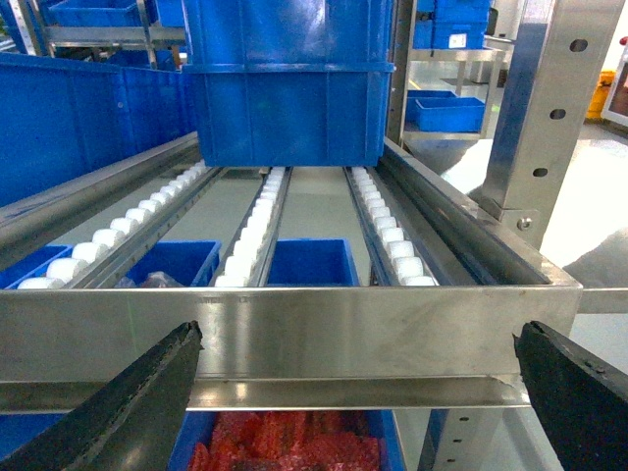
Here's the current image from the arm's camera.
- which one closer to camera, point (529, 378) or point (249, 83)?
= point (529, 378)
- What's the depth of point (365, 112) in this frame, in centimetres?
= 65.1
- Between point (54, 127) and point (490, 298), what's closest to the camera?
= point (490, 298)
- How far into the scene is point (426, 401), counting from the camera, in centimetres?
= 27.0
